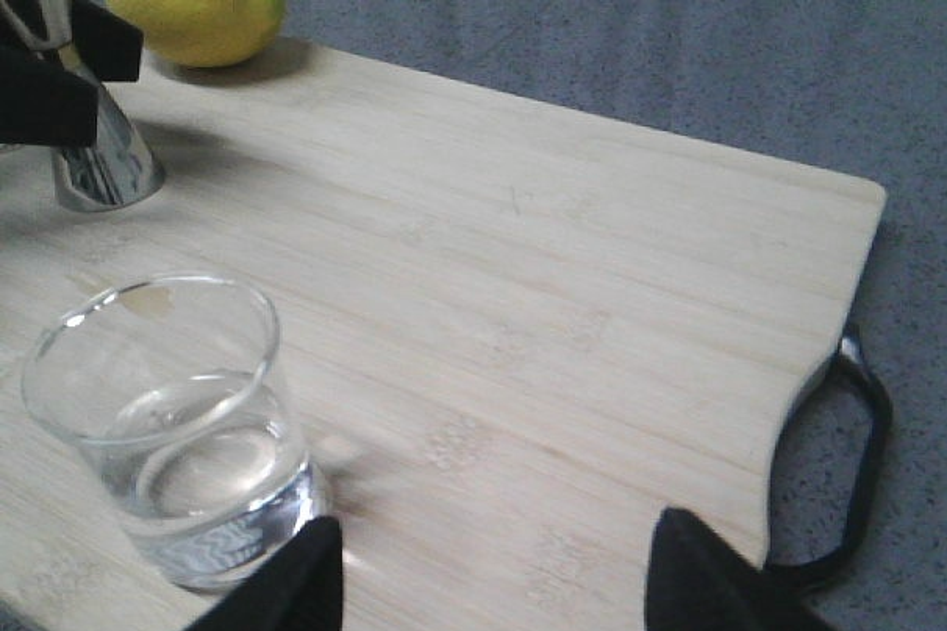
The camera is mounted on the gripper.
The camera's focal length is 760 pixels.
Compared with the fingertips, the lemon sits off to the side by 134 millimetres to the left.
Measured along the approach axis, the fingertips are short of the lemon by 271 millimetres.
